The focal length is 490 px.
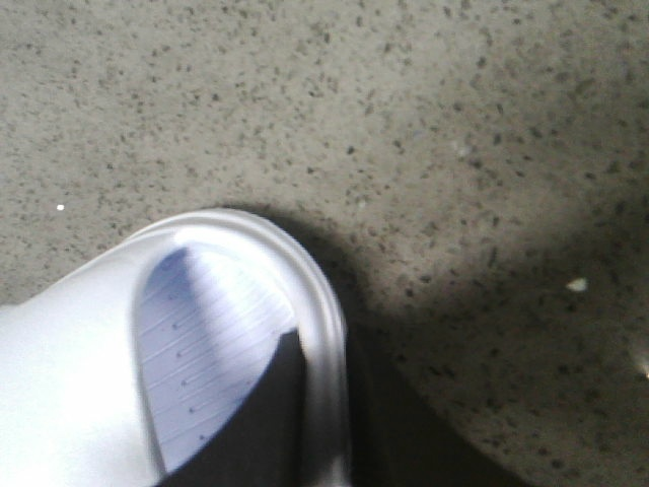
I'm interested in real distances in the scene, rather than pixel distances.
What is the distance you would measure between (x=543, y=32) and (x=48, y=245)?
196mm

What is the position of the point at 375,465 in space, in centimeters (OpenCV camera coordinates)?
(0.8, 3.7, 8.0)

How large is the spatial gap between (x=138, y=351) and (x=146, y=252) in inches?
1.19

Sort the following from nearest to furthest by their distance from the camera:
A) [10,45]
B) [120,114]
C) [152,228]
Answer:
[152,228]
[120,114]
[10,45]

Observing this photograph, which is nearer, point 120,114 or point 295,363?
point 295,363

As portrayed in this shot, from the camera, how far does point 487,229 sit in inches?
4.72

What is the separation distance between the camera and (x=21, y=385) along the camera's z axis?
13.1cm

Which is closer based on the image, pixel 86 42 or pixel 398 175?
pixel 398 175

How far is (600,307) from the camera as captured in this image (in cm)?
10.7

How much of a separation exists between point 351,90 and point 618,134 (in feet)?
0.222

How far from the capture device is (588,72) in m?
0.111

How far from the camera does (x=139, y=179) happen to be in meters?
0.182

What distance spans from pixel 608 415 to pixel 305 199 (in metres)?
0.091

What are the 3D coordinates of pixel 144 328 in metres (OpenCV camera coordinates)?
(-0.052, 0.027, 0.142)

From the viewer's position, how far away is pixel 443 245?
125 mm

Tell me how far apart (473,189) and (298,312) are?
5.2 cm

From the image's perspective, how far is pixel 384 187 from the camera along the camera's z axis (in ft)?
0.439

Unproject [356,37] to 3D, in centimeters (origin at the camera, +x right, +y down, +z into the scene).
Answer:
(0.8, -5.5, 14.1)

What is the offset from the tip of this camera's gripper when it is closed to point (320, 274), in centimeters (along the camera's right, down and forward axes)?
(-0.3, -2.1, 0.6)

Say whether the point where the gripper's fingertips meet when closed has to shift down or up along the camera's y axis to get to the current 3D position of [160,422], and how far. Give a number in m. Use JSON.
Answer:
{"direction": "down", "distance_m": 0.023}

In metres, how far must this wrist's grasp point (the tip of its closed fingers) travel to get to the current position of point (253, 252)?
0.035

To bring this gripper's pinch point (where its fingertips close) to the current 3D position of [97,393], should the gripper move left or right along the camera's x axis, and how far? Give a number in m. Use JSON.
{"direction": "left", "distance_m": 0.055}

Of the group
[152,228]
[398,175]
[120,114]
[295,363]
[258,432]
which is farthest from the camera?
[120,114]

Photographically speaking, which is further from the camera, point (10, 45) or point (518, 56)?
point (10, 45)

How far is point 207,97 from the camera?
0.168m

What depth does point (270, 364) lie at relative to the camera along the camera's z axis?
99mm

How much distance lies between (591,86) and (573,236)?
3.3 cm
